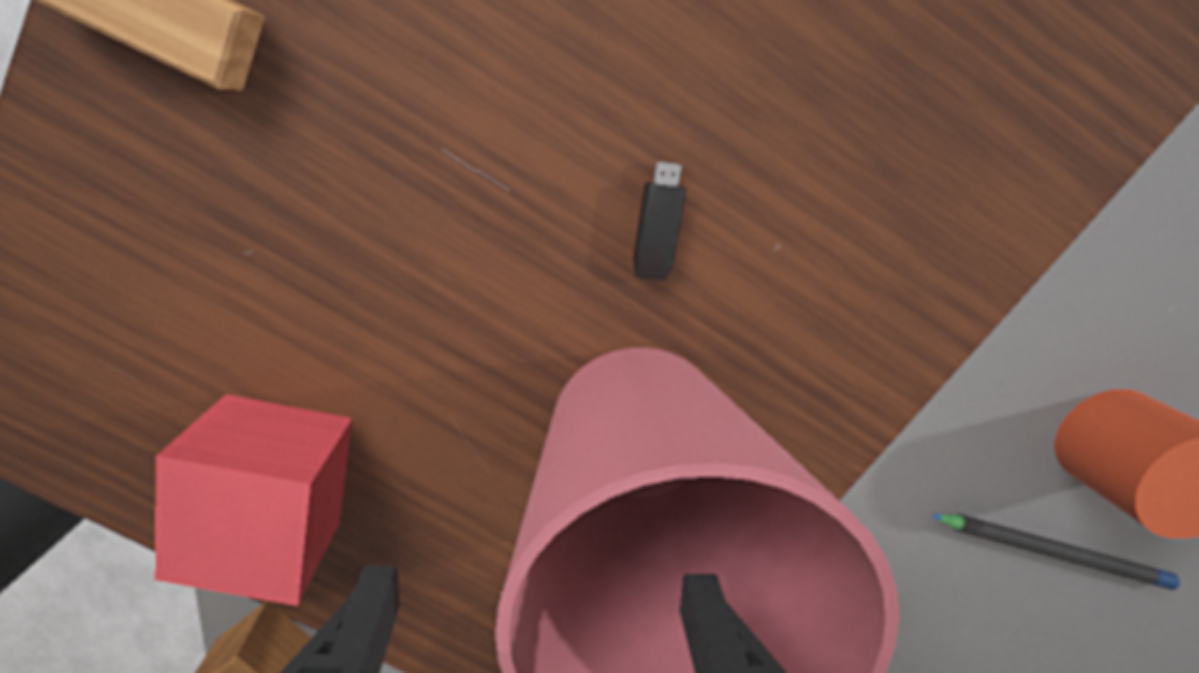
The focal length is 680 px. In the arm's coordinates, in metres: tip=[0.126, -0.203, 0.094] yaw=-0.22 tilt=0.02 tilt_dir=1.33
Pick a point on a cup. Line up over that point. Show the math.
Cup: at (636, 549)
Going straight down, the gripper lands at: (541, 504)
Error right in the picture ≈ 0.035 m
Error up in the picture ≈ -0.033 m
Picture right, in the arm's axes = (cos(yaw), sin(yaw)) = (cos(-0.22), sin(-0.22)) = (0.976, -0.218)
Picture up, in the arm's axes = (-sin(yaw), cos(yaw)) = (0.218, 0.976)
Move = error right × picture right + error up × picture up = 0.035 × (0.976, -0.218) + (-0.033) × (0.218, 0.976) = (0.027, -0.040) m
New position = tip + move = (0.126, -0.203) + (0.027, -0.040) = (0.153, -0.243) m
Distance to move = √(0.027² + (-0.040)²) = 0.048 m
Lined up to begin with (within 0.02 m)? 0.048 ≥ 0.02, so no
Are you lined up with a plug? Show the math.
Plug: at (659, 224)
Going straight down, the gripper lands at: (541, 504)
Error right in the picture ≈ 0.037 m
Error up in the picture ≈ 0.078 m
Picture right, in the arm's axes = (cos(yaw), sin(yaw)) = (cos(-0.22), sin(-0.22)) = (0.976, -0.218)
Picture up, in the arm's axes = (-sin(yaw), cos(yaw)) = (0.218, 0.976)
Move = error right × picture right + error up × picture up = 0.037 × (0.976, -0.218) + 0.078 × (0.218, 0.976) = (0.053, 0.068) m
New position = tip + move = (0.126, -0.203) + (0.053, 0.068) = (0.179, -0.135) m
Distance to move = √(0.053² + 0.068²) = 0.086 m
Lined up (within 0.02 m)? 0.086 ≥ 0.02, so no
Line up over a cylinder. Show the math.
Cylinder: at (1135, 458)
Going straight down, the gripper lands at: (541, 504)
Error right in the picture ≈ 0.197 m
Error up in the picture ≈ 0.008 m
Picture right, in the arm's axes = (cos(yaw), sin(yaw)) = (cos(-0.22), sin(-0.22)) = (0.976, -0.218)
Picture up, in the arm's axes = (-sin(yaw), cos(yaw)) = (0.218, 0.976)
Move = error right × picture right + error up × picture up = 0.197 × (0.976, -0.218) + 0.008 × (0.218, 0.976) = (0.194, -0.035) m
New position = tip + move = (0.126, -0.203) + (0.194, -0.035) = (0.320, -0.238) m
Distance to move = √(0.194² + (-0.035)²) = 0.197 m
Lined up to begin with (within 0.02 m)? 0.197 ≥ 0.02, so no
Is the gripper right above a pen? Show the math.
Pen: at (1061, 551)
Going straight down, the gripper lands at: (541, 504)
Error right in the picture ≈ 0.205 m
Error up in the picture ≈ -0.047 m
Picture right, in the arm's axes = (cos(yaw), sin(yaw)) = (cos(-0.22), sin(-0.22)) = (0.976, -0.218)
Picture up, in the arm's axes = (-sin(yaw), cos(yaw)) = (0.218, 0.976)
Move = error right × picture right + error up × picture up = 0.205 × (0.976, -0.218) + (-0.047) × (0.218, 0.976) = (0.190, -0.091) m
New position = tip + move = (0.126, -0.203) + (0.190, -0.091) = (0.316, -0.294) m
Distance to move = √(0.190² + (-0.091)²) = 0.211 m
Lined up (within 0.02 m)? 0.211 ≥ 0.02, so no
